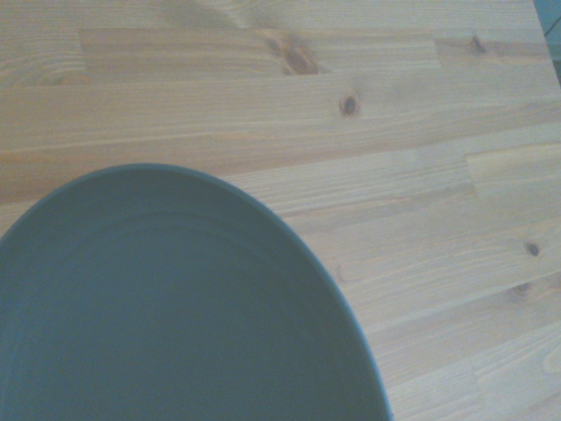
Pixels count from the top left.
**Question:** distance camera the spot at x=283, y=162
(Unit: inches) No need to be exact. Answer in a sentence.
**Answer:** From where the picture was taken, the spot at x=283, y=162 is about 17 inches away.

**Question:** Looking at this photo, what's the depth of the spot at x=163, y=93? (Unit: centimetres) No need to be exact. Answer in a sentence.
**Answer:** The camera is separated from the spot at x=163, y=93 by 41 centimetres.

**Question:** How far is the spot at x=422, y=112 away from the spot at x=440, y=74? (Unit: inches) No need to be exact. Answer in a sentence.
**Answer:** The real-world distance between the spot at x=422, y=112 and the spot at x=440, y=74 is approximately 2 inches.

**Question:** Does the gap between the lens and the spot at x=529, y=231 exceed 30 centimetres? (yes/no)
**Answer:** yes

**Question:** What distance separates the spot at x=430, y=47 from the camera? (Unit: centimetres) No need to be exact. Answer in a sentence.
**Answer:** From where the picture was taken, the spot at x=430, y=47 is about 55 centimetres away.

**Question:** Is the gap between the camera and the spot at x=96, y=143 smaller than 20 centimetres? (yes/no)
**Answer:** no

